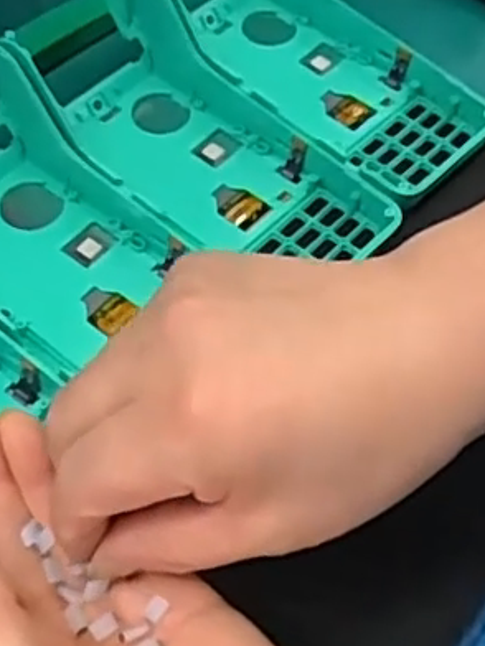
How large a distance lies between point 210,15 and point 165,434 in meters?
0.310

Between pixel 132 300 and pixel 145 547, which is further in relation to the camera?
pixel 132 300

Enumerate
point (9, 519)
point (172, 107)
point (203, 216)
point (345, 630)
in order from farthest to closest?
point (172, 107) > point (203, 216) > point (345, 630) > point (9, 519)

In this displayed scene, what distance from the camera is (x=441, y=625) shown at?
343 mm

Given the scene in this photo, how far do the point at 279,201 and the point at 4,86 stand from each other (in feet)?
0.415

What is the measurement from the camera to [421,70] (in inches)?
16.83

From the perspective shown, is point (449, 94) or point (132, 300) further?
point (449, 94)

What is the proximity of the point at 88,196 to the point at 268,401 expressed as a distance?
8.20 inches

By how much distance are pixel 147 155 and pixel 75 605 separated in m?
0.212

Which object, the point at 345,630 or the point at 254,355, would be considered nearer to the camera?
the point at 254,355

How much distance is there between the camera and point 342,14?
0.450m

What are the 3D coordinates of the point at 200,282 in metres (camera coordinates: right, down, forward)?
(-0.011, -0.010, 0.231)

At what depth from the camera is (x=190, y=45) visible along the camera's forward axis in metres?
0.411

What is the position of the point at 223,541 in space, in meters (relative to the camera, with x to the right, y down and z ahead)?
(-0.005, 0.056, 0.235)

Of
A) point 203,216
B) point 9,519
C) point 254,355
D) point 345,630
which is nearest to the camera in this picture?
point 254,355

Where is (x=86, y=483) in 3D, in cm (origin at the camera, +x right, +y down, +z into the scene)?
(-3.9, 4.0, 22.6)

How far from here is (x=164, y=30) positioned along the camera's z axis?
0.417m

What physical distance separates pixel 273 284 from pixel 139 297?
0.141 meters

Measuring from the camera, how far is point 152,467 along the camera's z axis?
0.214 metres

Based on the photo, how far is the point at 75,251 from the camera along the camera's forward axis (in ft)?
1.233

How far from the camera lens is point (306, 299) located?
0.228 meters

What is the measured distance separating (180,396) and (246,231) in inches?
7.32

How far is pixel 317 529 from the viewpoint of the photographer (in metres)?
0.232
